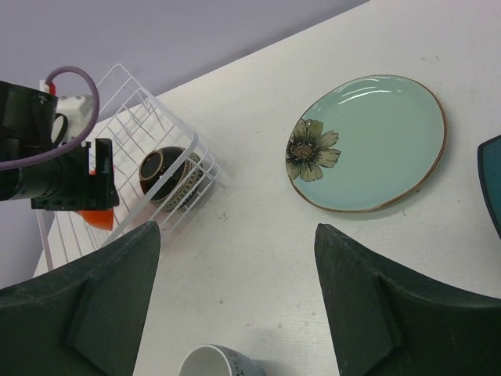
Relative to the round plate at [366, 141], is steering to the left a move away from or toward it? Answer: away from
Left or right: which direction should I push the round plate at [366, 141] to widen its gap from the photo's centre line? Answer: right
